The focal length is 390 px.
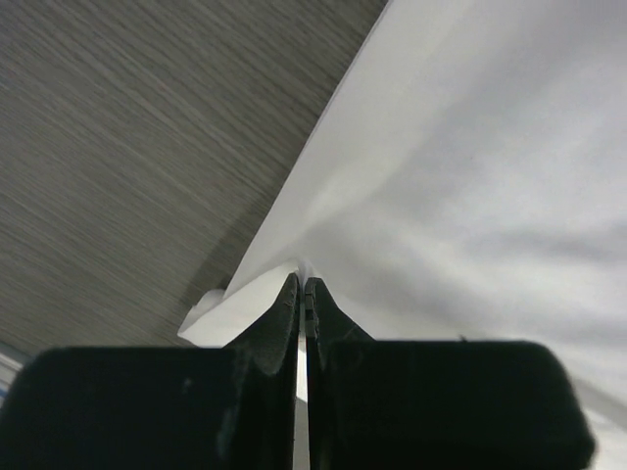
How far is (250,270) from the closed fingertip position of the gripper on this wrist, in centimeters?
6.7

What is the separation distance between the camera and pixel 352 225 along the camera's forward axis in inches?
7.13

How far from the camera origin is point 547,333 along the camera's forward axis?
0.19 meters

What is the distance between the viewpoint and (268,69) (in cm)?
15.0

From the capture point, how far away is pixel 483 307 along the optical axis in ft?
0.63

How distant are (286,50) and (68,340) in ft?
0.87

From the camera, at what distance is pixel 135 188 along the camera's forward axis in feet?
0.64

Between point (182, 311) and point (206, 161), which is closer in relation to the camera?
point (206, 161)

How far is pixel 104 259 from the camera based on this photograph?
22.7 centimetres

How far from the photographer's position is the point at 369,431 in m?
0.03

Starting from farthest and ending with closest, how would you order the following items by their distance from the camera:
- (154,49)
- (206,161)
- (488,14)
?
(206,161) → (154,49) → (488,14)

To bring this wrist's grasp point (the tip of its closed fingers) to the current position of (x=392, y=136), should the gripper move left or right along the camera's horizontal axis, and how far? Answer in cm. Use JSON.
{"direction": "right", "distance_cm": 3.5}

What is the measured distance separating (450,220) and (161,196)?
5.51 inches

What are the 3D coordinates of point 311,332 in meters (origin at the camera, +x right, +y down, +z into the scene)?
(-0.001, 0.023, 0.095)

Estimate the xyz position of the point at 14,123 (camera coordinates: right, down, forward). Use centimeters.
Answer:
(-14.7, -5.5, 18.6)

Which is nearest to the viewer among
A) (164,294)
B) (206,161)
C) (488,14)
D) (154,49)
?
(488,14)

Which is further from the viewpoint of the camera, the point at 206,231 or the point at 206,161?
the point at 206,231

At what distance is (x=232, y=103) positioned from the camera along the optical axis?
0.16m

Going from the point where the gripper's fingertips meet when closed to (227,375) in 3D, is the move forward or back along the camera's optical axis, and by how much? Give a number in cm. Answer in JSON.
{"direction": "back", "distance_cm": 11.7}

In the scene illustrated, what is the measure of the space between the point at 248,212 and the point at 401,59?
0.10 meters

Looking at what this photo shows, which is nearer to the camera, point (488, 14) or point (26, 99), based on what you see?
point (488, 14)

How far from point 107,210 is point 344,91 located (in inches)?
5.55

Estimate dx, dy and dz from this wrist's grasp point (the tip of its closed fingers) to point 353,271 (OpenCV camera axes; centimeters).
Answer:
(2.3, -0.1, 4.7)

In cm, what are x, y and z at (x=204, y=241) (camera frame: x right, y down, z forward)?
(-5.8, 0.2, 20.4)

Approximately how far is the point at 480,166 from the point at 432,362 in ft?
0.46

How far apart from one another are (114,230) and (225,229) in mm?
68

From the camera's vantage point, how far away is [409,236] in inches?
7.03
